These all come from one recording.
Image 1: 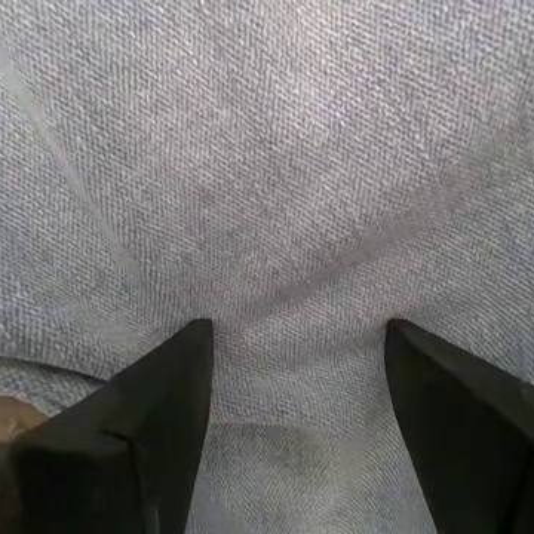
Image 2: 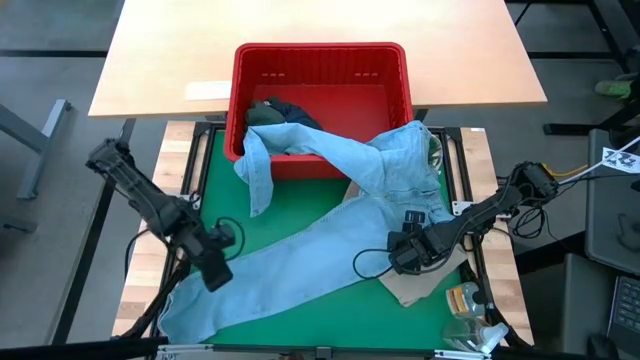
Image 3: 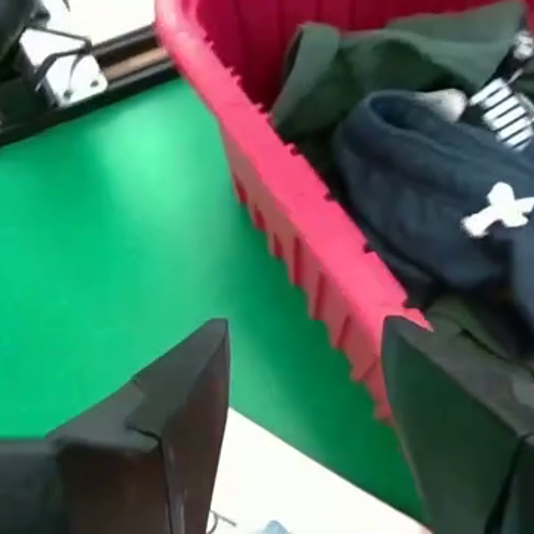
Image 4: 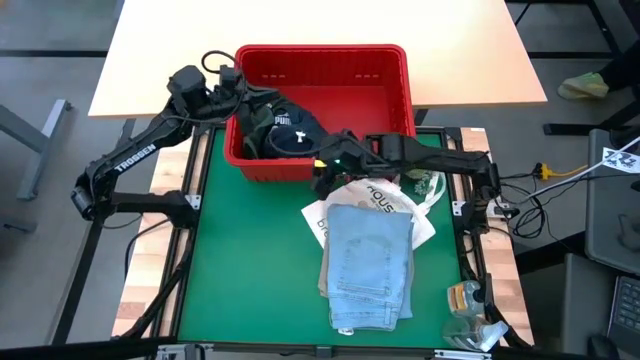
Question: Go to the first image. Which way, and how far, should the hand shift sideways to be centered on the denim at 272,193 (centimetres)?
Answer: 0.8 left

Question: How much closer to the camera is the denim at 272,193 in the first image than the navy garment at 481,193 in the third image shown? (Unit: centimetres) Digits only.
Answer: 21.8

